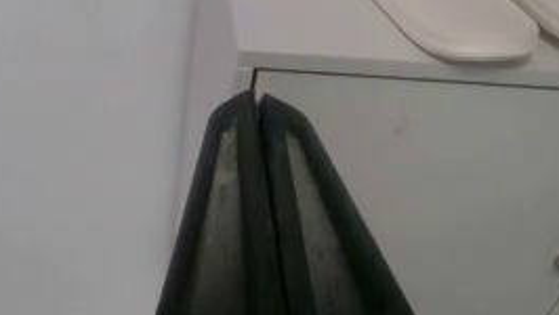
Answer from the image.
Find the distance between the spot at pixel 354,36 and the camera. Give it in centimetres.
The depth is 32 cm.
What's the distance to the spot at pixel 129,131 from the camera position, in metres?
0.62 m, roughly.
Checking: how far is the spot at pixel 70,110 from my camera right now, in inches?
Around 23 in.
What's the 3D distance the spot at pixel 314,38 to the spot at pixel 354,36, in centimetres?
Around 2 cm, point to point.
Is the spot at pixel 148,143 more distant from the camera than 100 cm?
no
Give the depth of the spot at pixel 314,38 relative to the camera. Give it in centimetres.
That's 31 cm.
